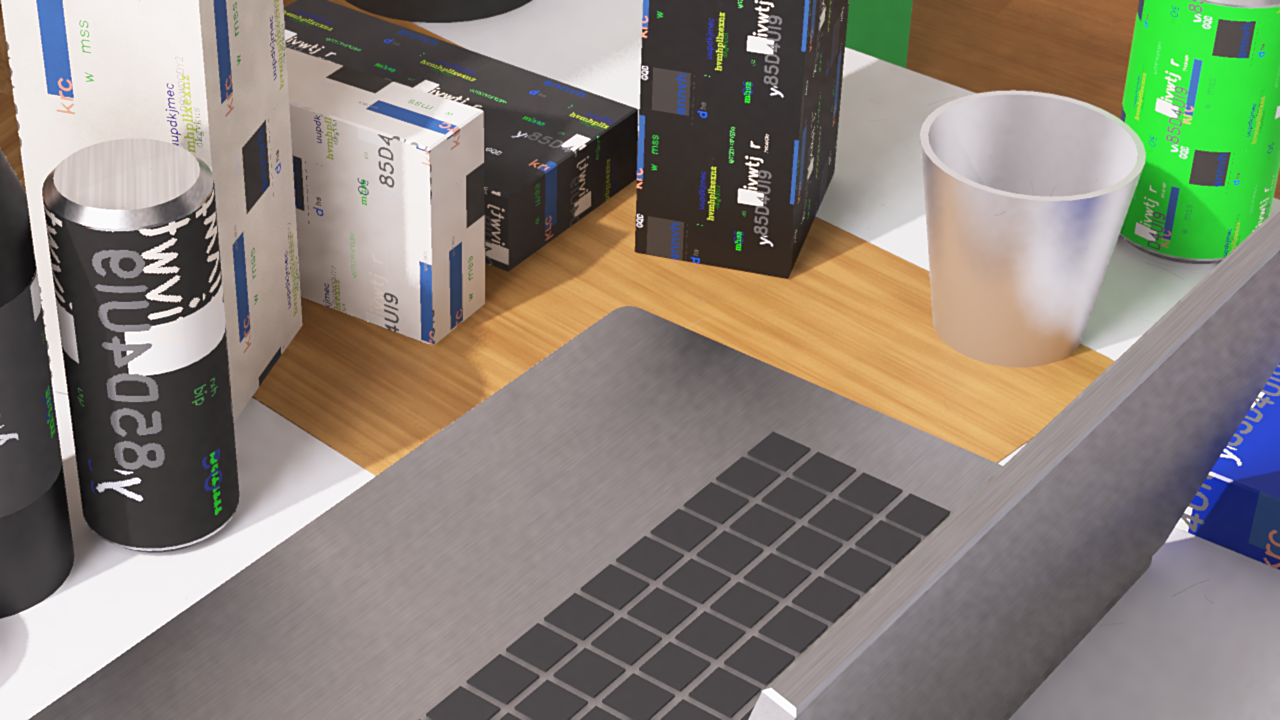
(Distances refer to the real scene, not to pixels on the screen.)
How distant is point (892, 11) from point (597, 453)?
1.594m

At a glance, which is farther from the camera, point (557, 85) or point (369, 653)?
point (557, 85)

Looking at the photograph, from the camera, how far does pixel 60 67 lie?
0.806 m

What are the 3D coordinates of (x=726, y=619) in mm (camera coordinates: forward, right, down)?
(774, 28, 83)

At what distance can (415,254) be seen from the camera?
2.949 ft

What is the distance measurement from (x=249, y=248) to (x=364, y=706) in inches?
7.80

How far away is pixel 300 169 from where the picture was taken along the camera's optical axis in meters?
0.909

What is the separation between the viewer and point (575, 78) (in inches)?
43.43

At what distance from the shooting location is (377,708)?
0.735 metres

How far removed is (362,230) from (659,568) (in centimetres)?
19.8

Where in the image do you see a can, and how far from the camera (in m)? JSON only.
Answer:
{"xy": [144, 341], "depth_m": 0.761}

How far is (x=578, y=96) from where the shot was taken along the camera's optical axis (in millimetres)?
1013

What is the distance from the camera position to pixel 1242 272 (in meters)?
0.585

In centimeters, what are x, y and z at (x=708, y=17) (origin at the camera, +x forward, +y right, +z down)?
(91.1, 2.6, -12.9)

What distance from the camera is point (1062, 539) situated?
603 millimetres

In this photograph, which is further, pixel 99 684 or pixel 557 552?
pixel 557 552

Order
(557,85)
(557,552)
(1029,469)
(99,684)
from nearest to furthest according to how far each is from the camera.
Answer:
(1029,469)
(99,684)
(557,552)
(557,85)

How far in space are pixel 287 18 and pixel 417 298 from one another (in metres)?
0.213
